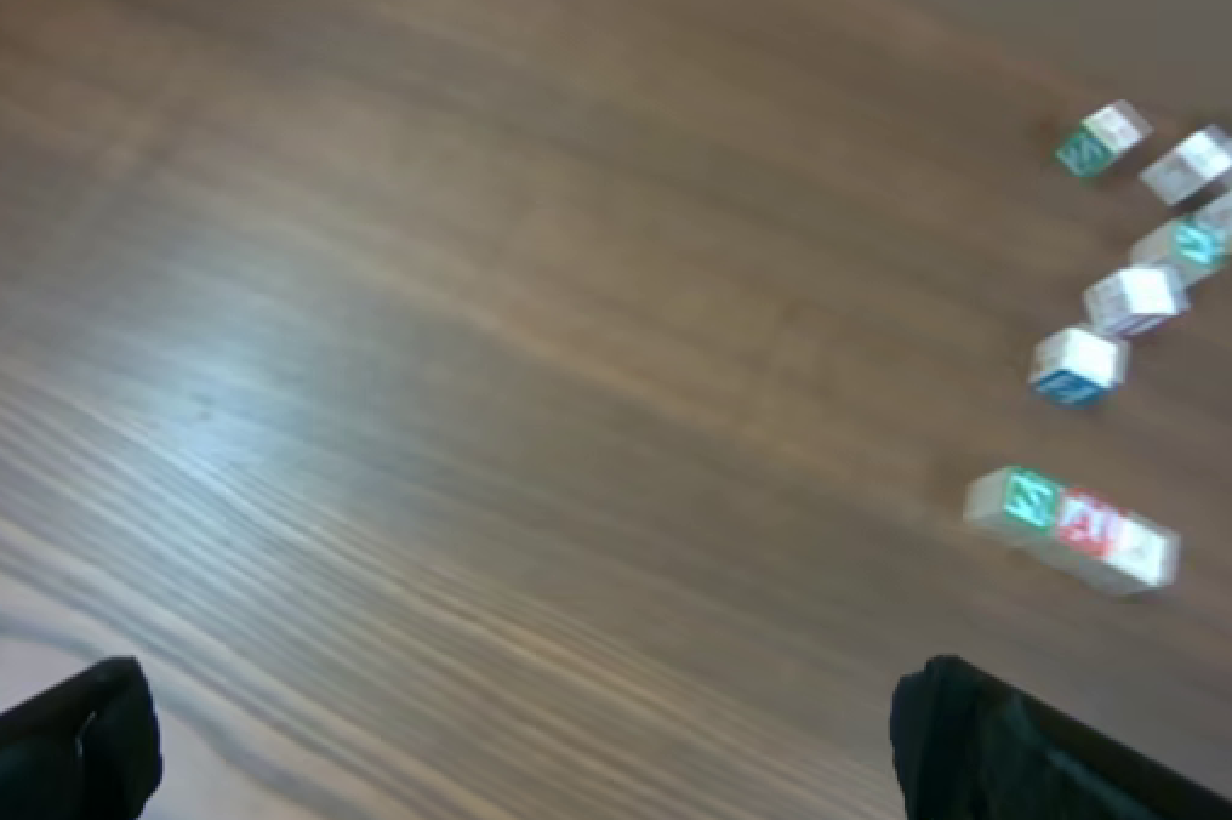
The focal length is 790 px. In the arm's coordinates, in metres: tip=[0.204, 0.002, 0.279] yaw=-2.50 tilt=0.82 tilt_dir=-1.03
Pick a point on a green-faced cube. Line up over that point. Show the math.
Green-faced cube: pixel (1012, 496)
Going straight down, the gripper lands at: (471, 711)
Offset right in the image ≈ 0.275 m
Offset up in the image ≈ 0.106 m
Image right, in the arm's axes = (cos(yaw), sin(yaw)) = (cos(-2.50), sin(-2.50)) = (-0.801, -0.598)
Image up, in the arm's axes = (-sin(yaw), cos(yaw)) = (0.598, -0.801)
Move = offset right * image right + offset up * image up = 0.275 * (-0.801, -0.598) + 0.106 * (0.598, -0.801) = (-0.157, -0.249) m
Target = tip + move = (0.204, 0.002) + (-0.157, -0.249) = (0.047, -0.247) m
Distance to move = sqrt((-0.157)^2 + (-0.249)^2) = 0.294 m
Lined up before moving (within 0.02 m)? 0.294 >= 0.02, so no
